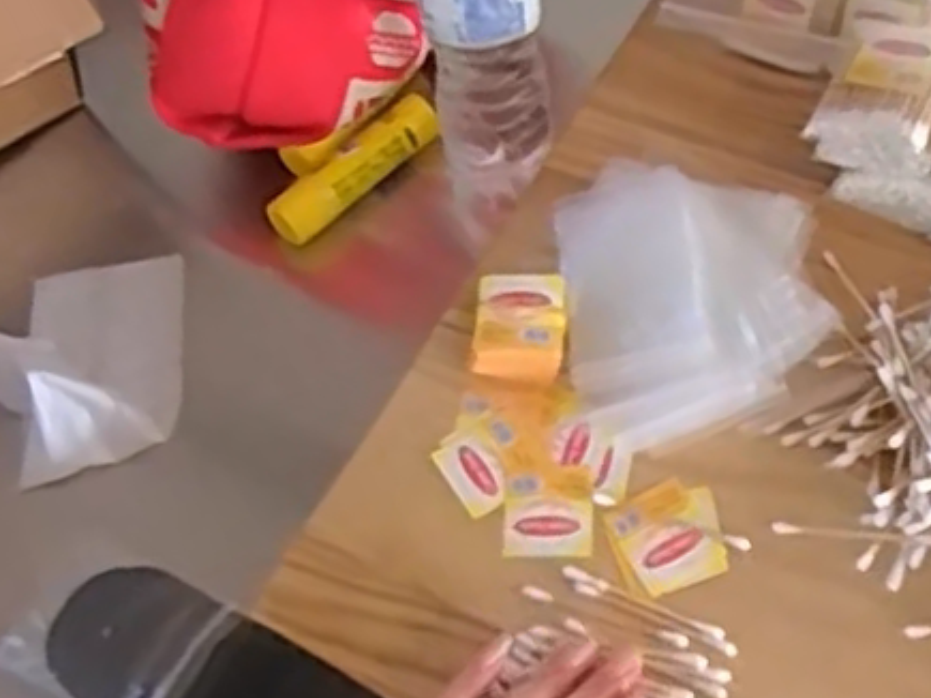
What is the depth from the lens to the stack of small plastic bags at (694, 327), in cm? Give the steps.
Edges: (649, 166), (649, 453)
Actual span across the view ≈ 13.7 cm
Apparent span = 453 − 166 = 287 px
Focal length ≈ 1270 px
Depth = focal length × actual span ÷ apparent span = 1270 × 13.7 ÷ 287 = 60.6 cm
